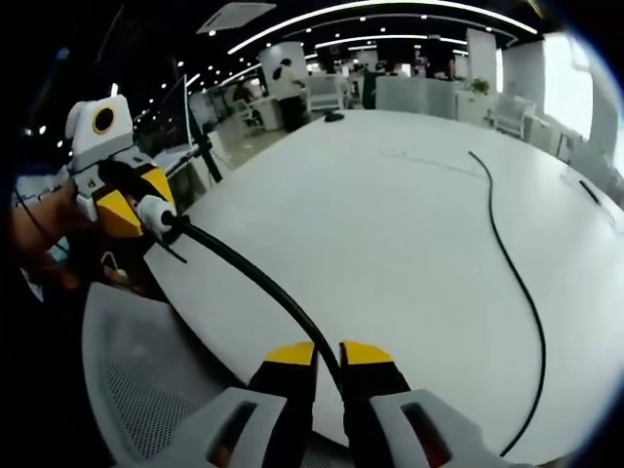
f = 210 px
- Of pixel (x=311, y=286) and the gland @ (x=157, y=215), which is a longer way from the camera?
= pixel (x=311, y=286)
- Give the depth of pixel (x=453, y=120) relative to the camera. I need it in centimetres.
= 75.9
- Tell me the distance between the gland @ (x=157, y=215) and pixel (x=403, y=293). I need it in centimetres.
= 26.0
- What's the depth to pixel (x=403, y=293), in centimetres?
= 24.1
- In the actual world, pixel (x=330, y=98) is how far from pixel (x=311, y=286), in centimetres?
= 289.6
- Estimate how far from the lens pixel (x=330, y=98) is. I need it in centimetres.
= 234.4
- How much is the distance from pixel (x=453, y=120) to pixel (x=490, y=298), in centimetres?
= 100.3
